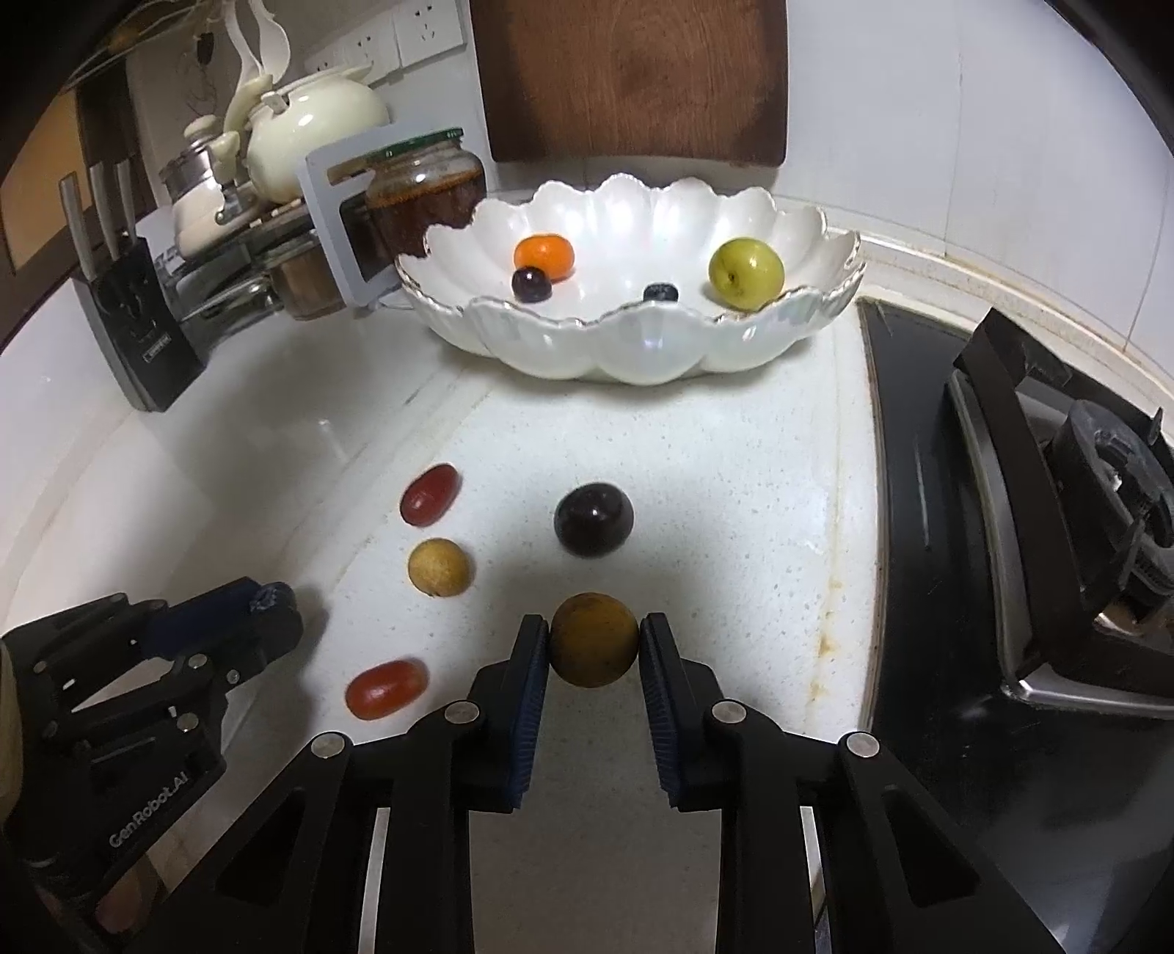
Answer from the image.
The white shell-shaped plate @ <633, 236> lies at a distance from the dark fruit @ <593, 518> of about 29.5 cm.
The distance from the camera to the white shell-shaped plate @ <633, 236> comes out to 33.5 cm.
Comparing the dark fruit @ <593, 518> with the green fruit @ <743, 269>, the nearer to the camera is the dark fruit.
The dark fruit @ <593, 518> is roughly 2.9 cm across.
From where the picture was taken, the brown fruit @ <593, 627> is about 11.3 cm away.
